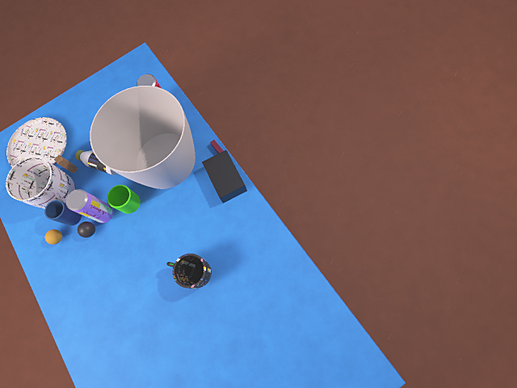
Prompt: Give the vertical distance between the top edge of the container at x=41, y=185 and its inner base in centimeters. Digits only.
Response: 10

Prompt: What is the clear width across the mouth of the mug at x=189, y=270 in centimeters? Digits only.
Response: 7

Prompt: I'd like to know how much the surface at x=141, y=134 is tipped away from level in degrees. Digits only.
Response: 79

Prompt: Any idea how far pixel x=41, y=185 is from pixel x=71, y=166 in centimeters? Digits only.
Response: 11

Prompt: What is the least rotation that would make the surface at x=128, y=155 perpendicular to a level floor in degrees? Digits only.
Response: 11

